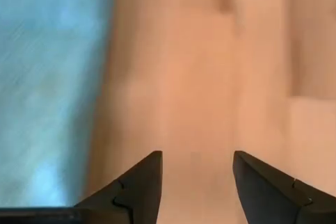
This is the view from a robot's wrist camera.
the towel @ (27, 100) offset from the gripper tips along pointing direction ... 22 millimetres.
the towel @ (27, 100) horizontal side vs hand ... Left.
